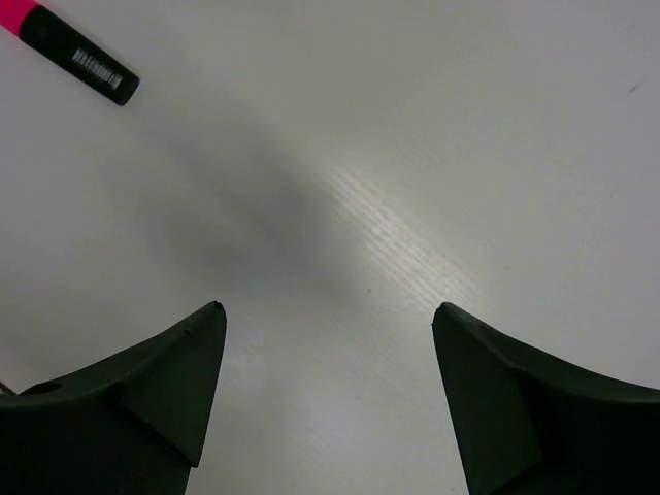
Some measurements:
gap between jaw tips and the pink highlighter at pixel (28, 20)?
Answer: 283 millimeters
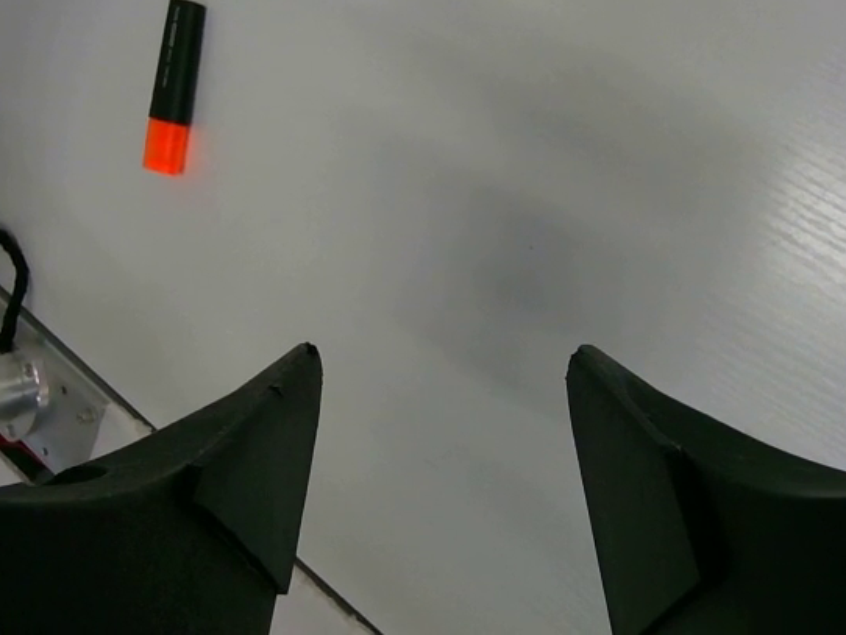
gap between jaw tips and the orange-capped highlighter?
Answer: 301 millimeters
